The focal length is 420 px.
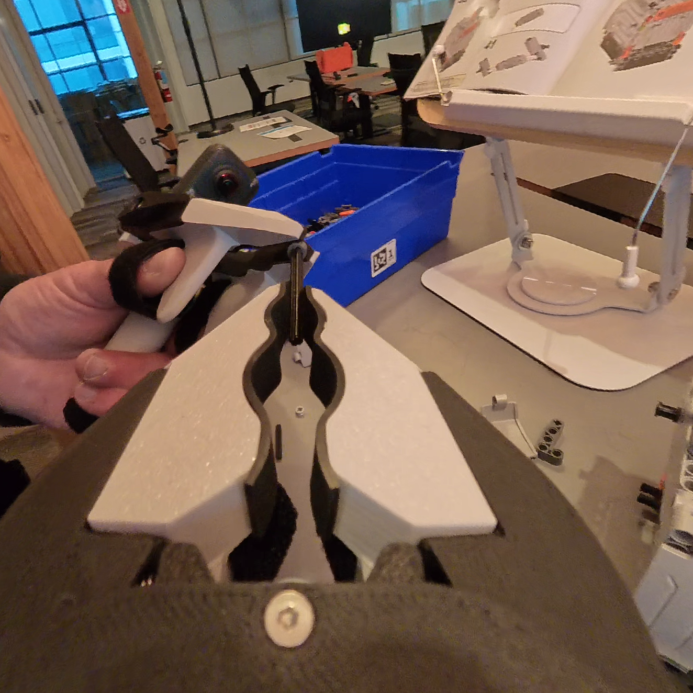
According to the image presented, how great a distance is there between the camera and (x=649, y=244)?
480 mm

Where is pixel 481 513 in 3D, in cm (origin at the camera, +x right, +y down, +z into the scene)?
(2.0, 2.6, 7.0)

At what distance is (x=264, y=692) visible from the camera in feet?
0.146

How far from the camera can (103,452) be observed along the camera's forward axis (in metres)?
0.070

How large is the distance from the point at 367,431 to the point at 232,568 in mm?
207

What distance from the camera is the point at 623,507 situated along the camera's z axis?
10.35 inches

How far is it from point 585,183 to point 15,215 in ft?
2.685

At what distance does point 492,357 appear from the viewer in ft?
1.216

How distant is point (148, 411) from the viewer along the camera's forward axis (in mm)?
79

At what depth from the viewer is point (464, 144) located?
2.551m

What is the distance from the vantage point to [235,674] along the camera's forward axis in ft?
0.149

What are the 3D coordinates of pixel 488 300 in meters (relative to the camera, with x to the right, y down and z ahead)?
(0.133, -0.046, 0.427)

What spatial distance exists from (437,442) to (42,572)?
6.5 cm

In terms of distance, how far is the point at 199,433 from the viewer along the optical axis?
0.076 meters

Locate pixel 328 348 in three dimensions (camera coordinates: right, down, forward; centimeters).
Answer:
(-0.5, 0.0, 10.2)

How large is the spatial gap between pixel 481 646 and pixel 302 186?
59.9 centimetres
